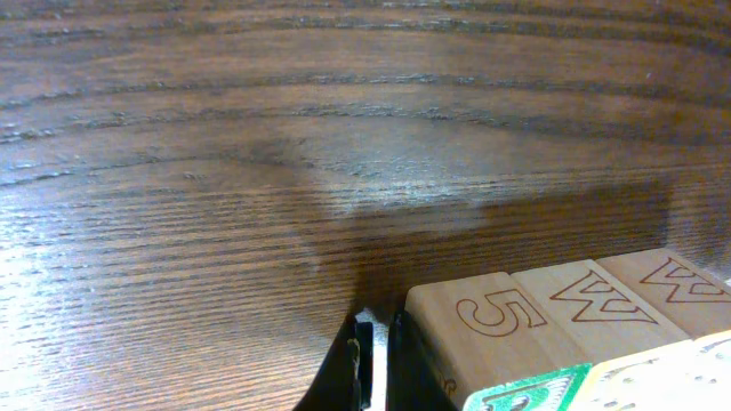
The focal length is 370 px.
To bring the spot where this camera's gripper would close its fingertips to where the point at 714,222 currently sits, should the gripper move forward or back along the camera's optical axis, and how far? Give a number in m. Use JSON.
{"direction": "forward", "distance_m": 0.024}

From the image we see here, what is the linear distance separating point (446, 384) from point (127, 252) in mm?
67

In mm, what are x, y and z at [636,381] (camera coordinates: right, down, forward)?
(62, 40, 84)

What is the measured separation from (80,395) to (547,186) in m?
0.119

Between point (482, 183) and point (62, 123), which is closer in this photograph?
point (62, 123)

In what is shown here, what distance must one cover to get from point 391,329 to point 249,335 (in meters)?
0.035

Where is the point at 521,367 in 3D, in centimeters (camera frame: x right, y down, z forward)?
(3.1, 3.2, 7.4)

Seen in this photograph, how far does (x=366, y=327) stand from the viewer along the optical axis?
3.68 inches

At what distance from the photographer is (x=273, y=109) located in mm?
64

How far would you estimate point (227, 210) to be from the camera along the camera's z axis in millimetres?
71

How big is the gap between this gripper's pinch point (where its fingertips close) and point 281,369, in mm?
23

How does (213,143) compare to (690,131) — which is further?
(690,131)

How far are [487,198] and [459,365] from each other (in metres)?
0.038

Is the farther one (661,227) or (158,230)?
(661,227)

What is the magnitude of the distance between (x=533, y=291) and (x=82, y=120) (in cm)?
10.1

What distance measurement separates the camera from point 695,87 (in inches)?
3.48

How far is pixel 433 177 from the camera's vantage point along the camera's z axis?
0.263 feet

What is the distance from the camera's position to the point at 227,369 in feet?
0.299

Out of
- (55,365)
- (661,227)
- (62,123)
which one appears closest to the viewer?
(62,123)

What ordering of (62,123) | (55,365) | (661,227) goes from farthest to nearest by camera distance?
(661,227), (55,365), (62,123)

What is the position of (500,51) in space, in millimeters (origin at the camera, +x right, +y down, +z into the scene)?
(26, -29, 70)

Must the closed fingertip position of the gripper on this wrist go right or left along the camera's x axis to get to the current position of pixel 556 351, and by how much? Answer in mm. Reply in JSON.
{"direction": "right", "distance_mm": 41}

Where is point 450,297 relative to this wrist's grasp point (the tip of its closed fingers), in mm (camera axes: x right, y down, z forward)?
(22, -11, -4)

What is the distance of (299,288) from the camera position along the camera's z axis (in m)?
0.085

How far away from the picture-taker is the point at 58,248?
6.5cm

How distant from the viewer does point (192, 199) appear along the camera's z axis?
0.221ft

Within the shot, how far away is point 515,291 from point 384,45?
67 mm
